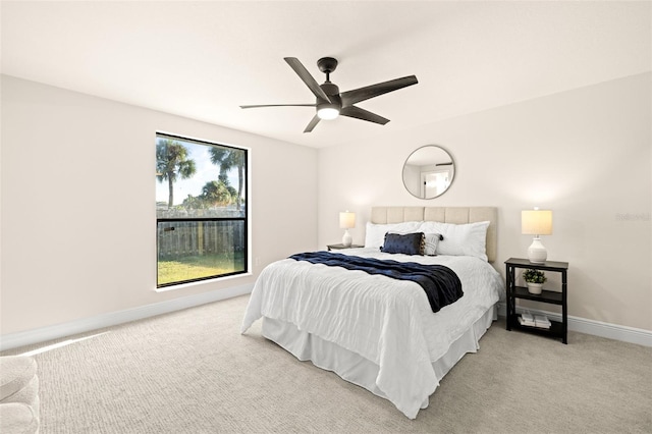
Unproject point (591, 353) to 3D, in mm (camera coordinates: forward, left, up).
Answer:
(2717, -2385, -1222)

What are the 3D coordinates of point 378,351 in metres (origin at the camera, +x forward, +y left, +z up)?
(2.06, -0.36, -0.92)

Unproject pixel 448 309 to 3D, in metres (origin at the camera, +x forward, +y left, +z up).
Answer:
(2.41, -0.98, -0.74)

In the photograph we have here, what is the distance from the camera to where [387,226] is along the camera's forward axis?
4434mm

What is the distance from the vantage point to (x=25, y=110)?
116 inches

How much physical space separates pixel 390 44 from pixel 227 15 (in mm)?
1208

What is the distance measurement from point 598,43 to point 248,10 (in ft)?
8.71

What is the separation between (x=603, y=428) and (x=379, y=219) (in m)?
3.42

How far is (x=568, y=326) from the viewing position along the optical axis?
328 centimetres

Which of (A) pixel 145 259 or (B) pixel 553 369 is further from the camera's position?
(A) pixel 145 259

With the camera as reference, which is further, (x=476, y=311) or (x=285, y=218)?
(x=285, y=218)

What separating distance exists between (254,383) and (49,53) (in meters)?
3.11

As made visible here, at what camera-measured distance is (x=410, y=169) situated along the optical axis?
15.0ft

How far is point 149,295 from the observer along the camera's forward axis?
149 inches

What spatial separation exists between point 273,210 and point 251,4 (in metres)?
3.55

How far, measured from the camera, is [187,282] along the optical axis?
4.28 m

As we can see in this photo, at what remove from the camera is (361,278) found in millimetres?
2422

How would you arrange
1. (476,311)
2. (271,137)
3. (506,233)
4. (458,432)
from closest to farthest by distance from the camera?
(458,432)
(476,311)
(506,233)
(271,137)

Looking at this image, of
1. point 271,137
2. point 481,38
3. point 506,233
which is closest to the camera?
point 481,38

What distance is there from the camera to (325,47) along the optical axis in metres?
2.36

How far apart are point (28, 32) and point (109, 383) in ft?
8.68

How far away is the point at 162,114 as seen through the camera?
12.7ft
